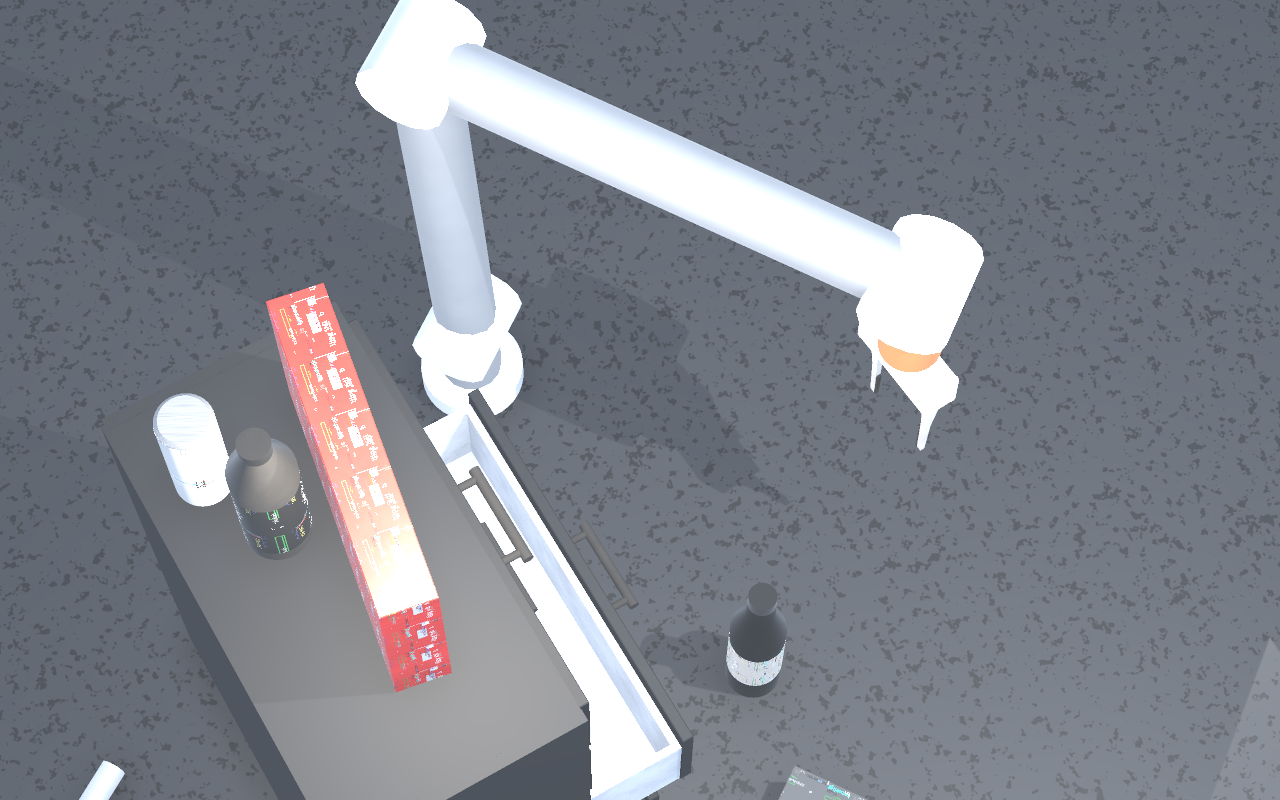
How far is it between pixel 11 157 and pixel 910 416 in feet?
3.643

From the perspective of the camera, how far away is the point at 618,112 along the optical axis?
96.77 inches

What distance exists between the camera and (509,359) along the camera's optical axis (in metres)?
3.056

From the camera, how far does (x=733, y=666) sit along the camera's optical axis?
286.7cm

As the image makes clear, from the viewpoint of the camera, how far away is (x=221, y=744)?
289.8cm

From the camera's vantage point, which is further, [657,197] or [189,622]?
[189,622]

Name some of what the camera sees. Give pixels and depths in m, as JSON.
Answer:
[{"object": "box", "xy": [360, 488], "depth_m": 2.215}, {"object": "bottle", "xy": [756, 643], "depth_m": 2.786}]

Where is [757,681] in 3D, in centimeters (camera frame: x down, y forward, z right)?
(30.1, 287.6, 12.6)

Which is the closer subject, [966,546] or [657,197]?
[657,197]

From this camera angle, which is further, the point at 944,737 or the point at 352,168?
the point at 352,168

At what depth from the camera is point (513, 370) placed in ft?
10.008

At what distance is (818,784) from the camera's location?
281.9cm

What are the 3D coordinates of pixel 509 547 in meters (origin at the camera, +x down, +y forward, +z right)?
(0.156, 2.833, -0.138)

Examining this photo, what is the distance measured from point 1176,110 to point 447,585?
4.254ft

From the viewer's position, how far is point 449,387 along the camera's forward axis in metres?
3.041

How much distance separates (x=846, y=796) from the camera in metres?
2.814

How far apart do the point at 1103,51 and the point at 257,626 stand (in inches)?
56.27

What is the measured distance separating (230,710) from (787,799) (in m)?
0.607
